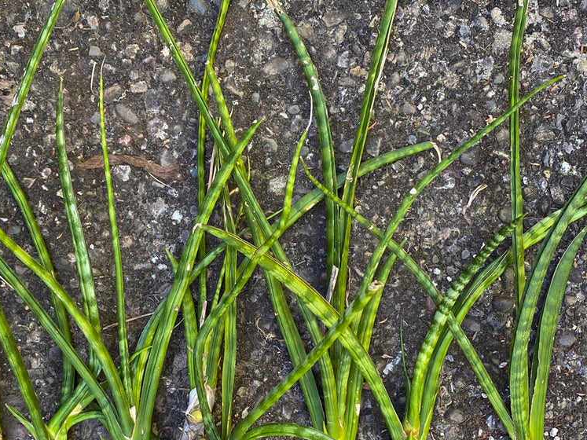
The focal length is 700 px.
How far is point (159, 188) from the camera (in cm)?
48.8
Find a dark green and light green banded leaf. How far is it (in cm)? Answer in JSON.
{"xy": [177, 300], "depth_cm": 45.2}
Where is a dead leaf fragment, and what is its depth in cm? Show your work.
Location: (135, 163)
Edges: (78, 163), (178, 171)
Span in pixels = √((178 − 78)² + (171 − 163)²) = 100 px
True span ≈ 6.9 cm
Distance from the camera = focal length × true span ÷ span in pixels = 700 × 6.9 ÷ 100 = 48.3 cm
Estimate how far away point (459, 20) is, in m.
0.485
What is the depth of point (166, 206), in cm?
48.8
